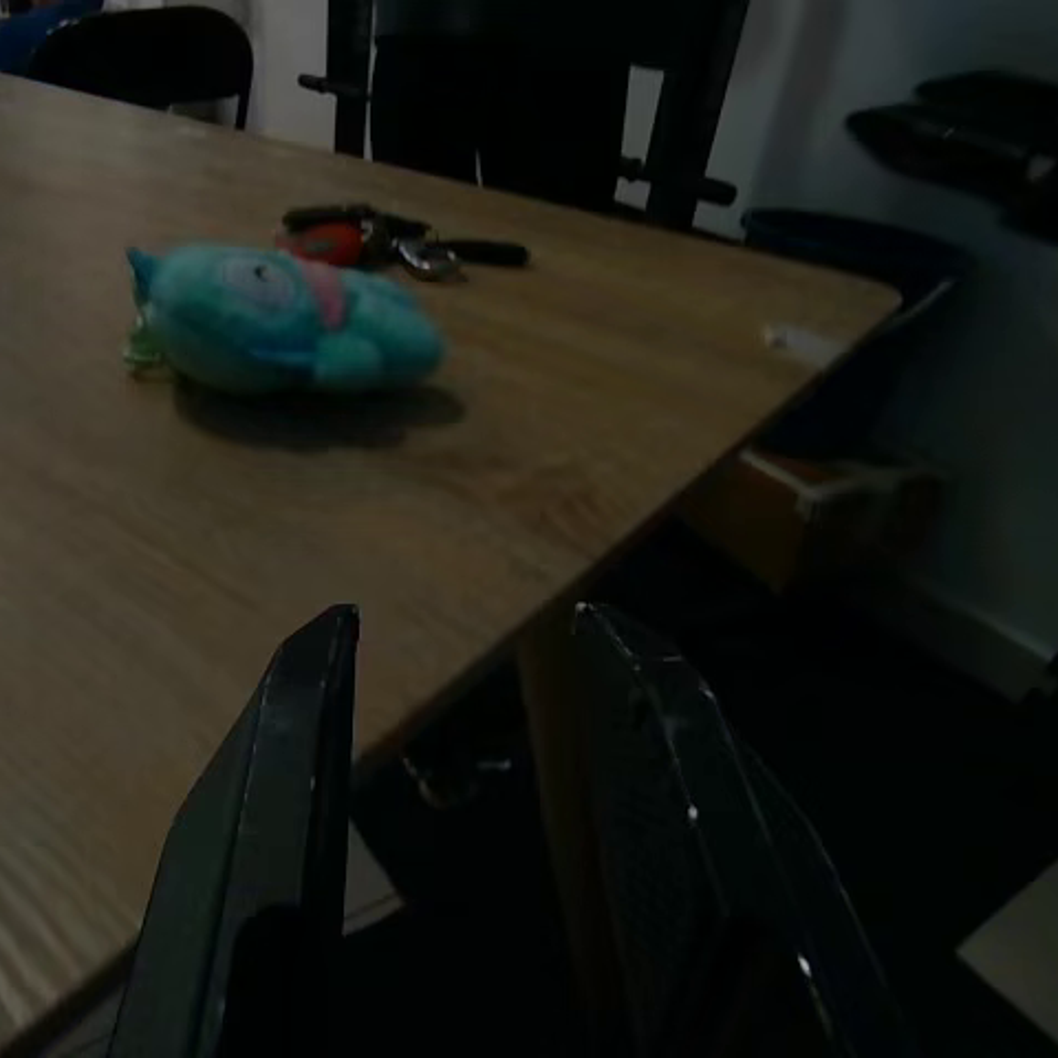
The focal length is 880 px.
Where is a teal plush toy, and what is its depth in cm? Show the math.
Pixel: (245, 320)
Edges: (140, 317), (433, 324)
Size in the image = sqrt((433 - 140)^2 + (324 - 317)^2) = 293 px
Physical size ≈ 9.8 cm
Distance from the camera = focal length * physical size / size in the image = 880 * 9.8 / 293 = 29.4 cm
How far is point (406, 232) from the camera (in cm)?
47.8
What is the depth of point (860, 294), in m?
0.453
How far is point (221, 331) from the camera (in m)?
0.277
